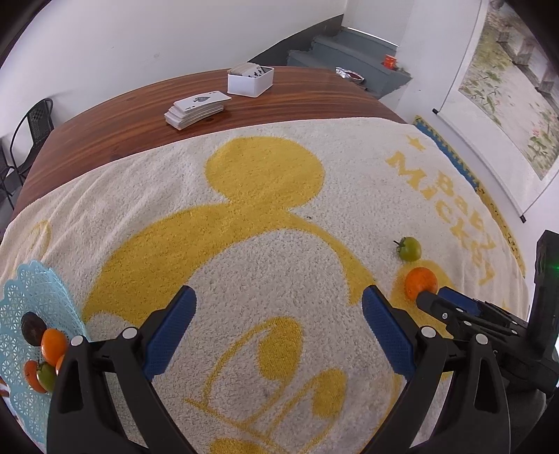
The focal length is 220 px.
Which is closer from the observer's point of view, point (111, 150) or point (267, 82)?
point (111, 150)

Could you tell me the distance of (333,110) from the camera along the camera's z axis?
15.87 inches

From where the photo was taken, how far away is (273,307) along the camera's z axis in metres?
0.18

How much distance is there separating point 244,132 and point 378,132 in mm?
264

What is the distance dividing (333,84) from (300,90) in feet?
0.53

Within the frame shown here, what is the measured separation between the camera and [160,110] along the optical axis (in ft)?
1.13

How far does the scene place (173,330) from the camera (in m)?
0.08

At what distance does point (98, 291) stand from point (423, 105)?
1554 millimetres

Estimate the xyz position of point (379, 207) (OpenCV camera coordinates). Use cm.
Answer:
(13.4, -2.9, 25.8)

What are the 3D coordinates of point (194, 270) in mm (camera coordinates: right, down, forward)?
(-77, 38, 187)

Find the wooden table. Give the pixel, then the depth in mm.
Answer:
(105, 129), 306 mm

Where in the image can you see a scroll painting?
(503, 94)

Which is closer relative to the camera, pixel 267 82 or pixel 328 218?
pixel 328 218

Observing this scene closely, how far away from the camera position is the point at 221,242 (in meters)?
0.21

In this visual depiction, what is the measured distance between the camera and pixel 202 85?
41.9 centimetres

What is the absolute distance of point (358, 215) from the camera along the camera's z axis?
24.5 centimetres

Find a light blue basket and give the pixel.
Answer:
(31, 300)

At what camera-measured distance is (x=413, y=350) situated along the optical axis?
6.0 centimetres

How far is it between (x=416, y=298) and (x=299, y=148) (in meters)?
0.25

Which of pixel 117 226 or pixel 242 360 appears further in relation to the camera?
pixel 117 226
